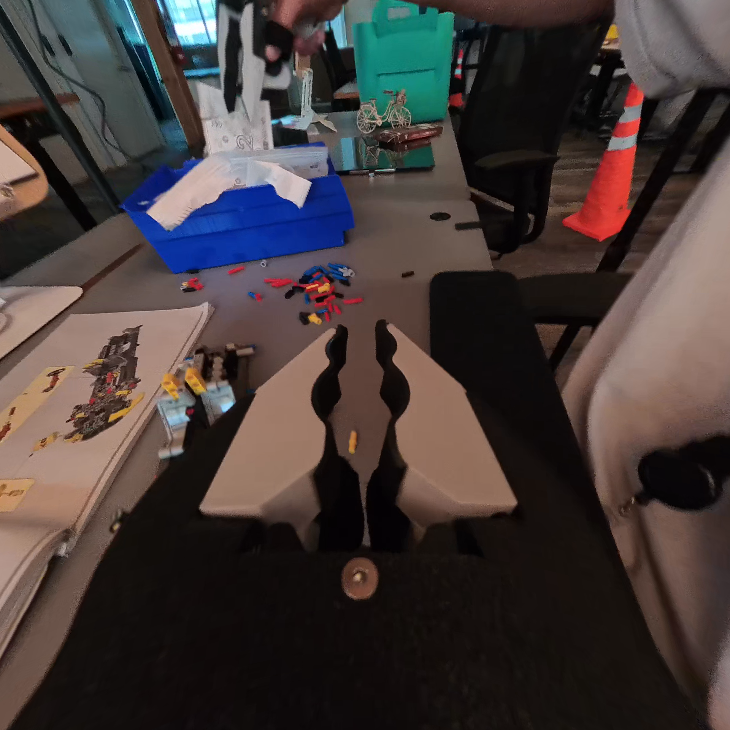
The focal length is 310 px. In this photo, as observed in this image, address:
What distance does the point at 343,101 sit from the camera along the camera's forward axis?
2.418 metres

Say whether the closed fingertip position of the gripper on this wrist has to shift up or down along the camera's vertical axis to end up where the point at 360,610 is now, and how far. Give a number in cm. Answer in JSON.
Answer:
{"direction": "down", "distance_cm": 5.1}

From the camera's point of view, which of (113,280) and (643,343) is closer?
(643,343)

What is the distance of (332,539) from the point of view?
0.198m

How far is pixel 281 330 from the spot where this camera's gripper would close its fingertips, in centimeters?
22.1

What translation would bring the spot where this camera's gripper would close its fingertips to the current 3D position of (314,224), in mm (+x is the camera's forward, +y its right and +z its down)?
(293, -74, -190)

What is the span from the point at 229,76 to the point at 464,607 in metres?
0.549

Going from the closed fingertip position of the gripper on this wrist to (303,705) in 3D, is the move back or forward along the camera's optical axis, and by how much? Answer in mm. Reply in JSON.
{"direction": "back", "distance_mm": 115}

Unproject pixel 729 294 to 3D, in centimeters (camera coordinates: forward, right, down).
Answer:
(16.7, 19.9, -3.8)

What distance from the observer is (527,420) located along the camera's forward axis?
0.226 metres

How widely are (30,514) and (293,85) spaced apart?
546.0 cm

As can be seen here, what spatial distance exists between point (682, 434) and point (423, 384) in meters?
0.193

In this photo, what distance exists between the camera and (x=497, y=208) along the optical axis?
1.116m

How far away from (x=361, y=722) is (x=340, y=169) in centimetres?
90.7

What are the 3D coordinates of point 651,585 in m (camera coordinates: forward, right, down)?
(0.175, 0.164, 0.126)

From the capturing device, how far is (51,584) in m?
0.193

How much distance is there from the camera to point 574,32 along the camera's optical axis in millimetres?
805

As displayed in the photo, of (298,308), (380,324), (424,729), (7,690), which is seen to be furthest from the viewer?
(298,308)

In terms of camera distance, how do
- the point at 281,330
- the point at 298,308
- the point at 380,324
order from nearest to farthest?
the point at 380,324 < the point at 281,330 < the point at 298,308

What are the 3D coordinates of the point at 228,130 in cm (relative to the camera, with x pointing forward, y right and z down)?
(40.8, -18.2, -31.2)

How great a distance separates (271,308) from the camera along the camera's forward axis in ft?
1.252

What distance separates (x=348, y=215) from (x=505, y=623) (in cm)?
47.5

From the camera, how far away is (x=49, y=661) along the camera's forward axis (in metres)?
0.168

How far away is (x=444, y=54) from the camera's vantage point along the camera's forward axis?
98.0 cm

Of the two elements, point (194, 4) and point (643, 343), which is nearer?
point (643, 343)

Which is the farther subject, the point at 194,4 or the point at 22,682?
the point at 194,4

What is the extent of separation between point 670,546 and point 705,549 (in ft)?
0.050
